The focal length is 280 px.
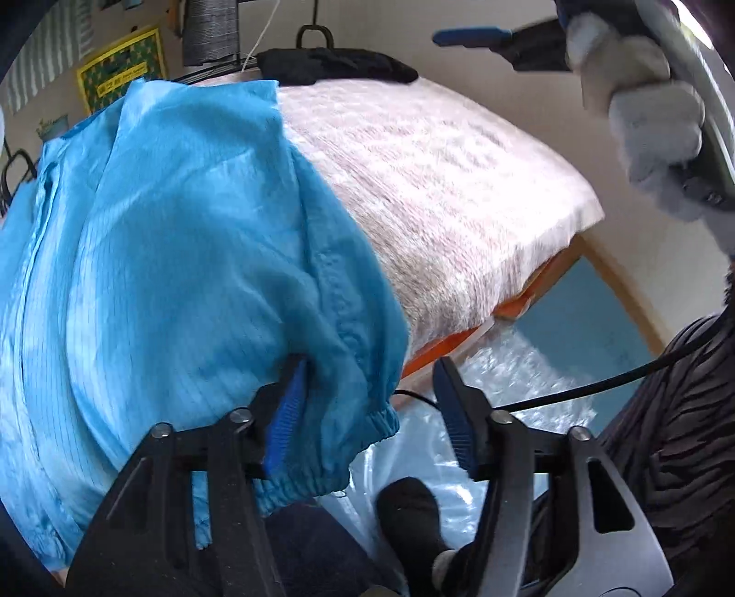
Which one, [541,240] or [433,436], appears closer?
[541,240]

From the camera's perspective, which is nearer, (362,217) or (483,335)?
(362,217)

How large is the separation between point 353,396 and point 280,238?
0.099 metres

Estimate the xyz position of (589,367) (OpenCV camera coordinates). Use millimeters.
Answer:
(570, 186, 548)

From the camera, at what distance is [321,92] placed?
1.105ft

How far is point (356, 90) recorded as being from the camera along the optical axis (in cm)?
35.5

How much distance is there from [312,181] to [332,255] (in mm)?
65

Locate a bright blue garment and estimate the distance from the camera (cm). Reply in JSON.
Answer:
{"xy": [183, 253], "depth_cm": 13.7}

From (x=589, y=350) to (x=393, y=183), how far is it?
2.323 feet

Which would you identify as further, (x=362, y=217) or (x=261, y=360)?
(x=362, y=217)

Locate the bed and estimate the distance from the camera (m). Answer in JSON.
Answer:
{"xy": [437, 183], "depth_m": 0.228}

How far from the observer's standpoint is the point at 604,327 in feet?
2.045

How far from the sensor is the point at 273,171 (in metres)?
0.190

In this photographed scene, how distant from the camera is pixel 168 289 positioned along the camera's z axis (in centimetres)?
12.8

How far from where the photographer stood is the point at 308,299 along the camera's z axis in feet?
0.441

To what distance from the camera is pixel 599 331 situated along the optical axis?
0.612 metres

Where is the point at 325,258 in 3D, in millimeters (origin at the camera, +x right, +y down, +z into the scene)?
(-23, -20, 156)

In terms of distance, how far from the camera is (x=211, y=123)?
0.239m

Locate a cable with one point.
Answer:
[599,386]

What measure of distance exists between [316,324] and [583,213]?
379mm
